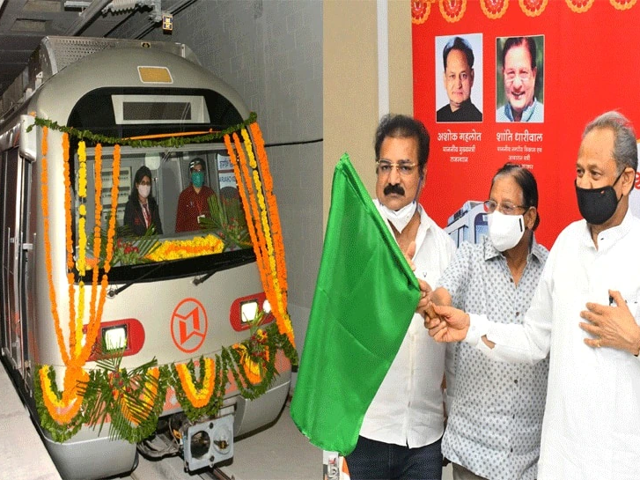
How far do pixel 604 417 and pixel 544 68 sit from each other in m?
1.68

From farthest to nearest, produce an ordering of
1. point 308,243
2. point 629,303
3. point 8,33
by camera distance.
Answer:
1. point 8,33
2. point 308,243
3. point 629,303

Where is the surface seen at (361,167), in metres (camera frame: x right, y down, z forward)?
(0.23, -0.40, 4.13)

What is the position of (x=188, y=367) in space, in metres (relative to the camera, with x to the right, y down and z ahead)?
(-0.82, 0.80, 4.74)

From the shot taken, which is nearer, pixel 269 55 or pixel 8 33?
pixel 269 55

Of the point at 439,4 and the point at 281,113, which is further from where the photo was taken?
the point at 281,113

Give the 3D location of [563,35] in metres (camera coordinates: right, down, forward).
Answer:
(1.04, -0.87, 3.14)

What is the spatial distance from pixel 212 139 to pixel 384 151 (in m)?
2.56

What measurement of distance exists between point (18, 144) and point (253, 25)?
3.71m

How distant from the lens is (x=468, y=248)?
2.60m

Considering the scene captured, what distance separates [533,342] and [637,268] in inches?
17.0

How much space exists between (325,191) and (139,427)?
181 centimetres

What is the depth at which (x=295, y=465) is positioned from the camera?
5.26 m

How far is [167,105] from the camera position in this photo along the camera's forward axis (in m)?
4.99

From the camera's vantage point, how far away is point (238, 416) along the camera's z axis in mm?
5064

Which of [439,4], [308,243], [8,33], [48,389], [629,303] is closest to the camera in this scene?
[629,303]

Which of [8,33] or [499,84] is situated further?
[8,33]

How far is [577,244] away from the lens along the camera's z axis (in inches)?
88.8

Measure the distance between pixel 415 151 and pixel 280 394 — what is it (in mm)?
2936

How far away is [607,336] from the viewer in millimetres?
2061

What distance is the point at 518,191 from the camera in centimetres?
252

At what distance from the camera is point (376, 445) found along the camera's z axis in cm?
272

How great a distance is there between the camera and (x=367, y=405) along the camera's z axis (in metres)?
2.54
